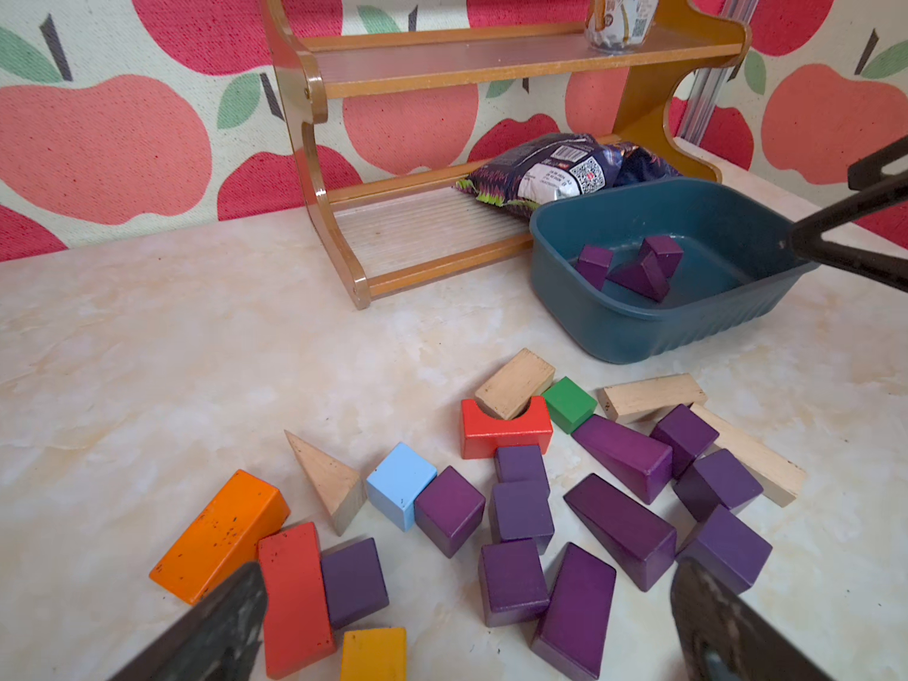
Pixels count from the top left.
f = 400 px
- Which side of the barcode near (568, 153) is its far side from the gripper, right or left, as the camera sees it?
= right
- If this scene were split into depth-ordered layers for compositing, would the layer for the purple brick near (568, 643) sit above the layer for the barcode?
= yes
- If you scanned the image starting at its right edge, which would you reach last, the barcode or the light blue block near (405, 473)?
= the light blue block
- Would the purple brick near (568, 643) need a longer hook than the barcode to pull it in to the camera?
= no
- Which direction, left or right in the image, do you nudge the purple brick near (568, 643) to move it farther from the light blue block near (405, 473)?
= right
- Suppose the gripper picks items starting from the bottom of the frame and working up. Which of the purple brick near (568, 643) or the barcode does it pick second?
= the barcode
